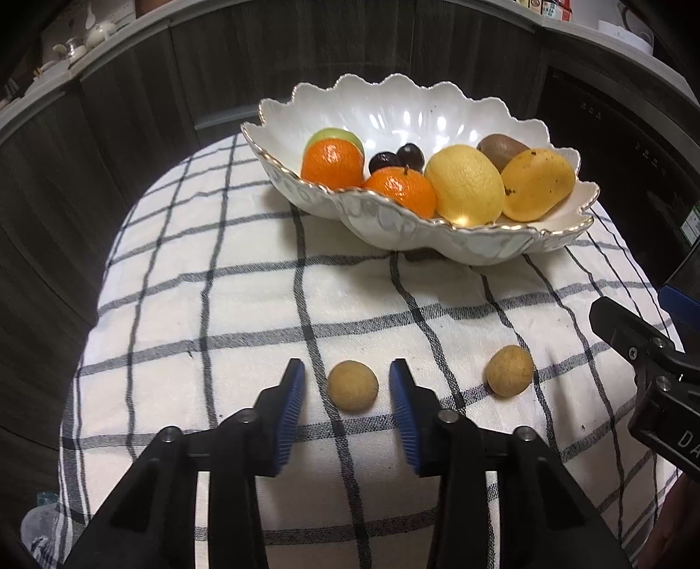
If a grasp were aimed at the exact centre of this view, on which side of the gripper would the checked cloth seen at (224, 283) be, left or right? left
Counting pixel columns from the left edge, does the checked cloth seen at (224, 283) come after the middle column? no
